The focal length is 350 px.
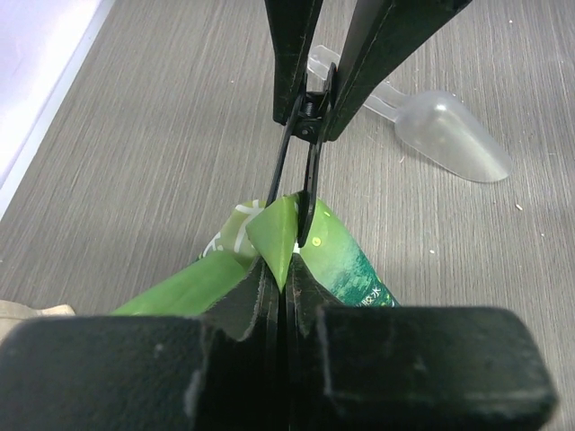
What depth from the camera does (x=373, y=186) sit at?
1.101ft

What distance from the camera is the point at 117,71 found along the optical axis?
416 mm

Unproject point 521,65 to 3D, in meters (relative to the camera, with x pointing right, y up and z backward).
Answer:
(0.258, 0.168, -0.385)

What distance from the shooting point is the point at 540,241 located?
0.305 m

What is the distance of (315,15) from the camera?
3.65 inches

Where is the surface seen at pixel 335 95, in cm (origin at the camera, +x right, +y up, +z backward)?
(1.7, 4.4, -12.6)

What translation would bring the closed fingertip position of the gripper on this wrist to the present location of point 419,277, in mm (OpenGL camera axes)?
(114, -33, -149)

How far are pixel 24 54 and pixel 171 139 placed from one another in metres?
0.199

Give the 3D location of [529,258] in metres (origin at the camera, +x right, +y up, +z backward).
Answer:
(0.207, -0.035, -0.299)

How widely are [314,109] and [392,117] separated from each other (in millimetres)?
248

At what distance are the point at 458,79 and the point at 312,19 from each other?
353 mm

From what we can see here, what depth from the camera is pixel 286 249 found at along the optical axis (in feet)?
0.394

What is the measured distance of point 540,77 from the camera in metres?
0.377

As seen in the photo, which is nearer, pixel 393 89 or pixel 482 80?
pixel 393 89

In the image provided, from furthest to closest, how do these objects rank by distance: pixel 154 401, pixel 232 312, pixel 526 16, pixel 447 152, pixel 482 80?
pixel 526 16 > pixel 482 80 > pixel 447 152 > pixel 232 312 > pixel 154 401

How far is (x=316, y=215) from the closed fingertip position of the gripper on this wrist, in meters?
0.026

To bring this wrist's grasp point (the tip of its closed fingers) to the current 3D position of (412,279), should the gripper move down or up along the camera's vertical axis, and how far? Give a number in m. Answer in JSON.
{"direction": "down", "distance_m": 0.035}

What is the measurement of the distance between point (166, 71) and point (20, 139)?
0.589 ft

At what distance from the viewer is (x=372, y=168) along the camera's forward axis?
34.4cm

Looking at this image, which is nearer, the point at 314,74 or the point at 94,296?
the point at 94,296

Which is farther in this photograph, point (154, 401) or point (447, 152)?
point (447, 152)

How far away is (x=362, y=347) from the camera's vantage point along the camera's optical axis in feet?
0.107

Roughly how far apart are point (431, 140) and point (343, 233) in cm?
21.8

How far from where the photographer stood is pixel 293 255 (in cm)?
13.3

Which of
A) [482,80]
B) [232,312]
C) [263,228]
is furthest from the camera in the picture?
[482,80]

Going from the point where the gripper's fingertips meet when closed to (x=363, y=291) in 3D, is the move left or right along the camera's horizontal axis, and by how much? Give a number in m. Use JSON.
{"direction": "right", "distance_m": 0.040}

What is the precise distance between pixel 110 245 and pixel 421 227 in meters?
0.286
